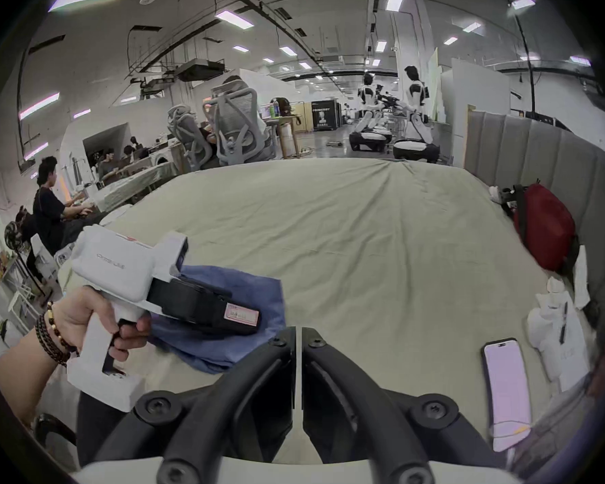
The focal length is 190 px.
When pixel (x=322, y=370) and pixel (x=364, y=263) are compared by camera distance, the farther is pixel (x=364, y=263).
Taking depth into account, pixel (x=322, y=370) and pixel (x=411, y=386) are 18.6 cm apart.
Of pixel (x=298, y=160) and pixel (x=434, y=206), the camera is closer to pixel (x=434, y=206).
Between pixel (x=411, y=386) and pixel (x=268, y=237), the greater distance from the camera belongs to pixel (x=268, y=237).
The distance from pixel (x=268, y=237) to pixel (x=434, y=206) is 46.3 cm.
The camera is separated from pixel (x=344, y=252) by 35.6 cm.
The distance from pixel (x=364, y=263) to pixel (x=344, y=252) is 4.4 cm.
